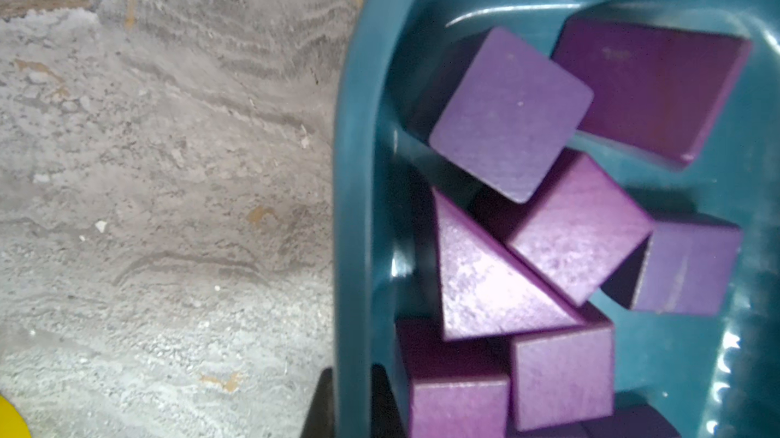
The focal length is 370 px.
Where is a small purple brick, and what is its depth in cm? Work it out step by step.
Position in the image: (456, 376)
Edge pixels: (409, 396), (509, 385)
Apparent span = √((509 − 409)² + (396 − 385)²) = 101 px
Real span ≈ 2.9 cm
Depth = focal length × real span ÷ apparent span = 370 × 2.9 ÷ 101 = 10.6 cm
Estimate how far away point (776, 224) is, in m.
0.123
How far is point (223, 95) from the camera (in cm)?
11.2
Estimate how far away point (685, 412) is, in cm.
13.7
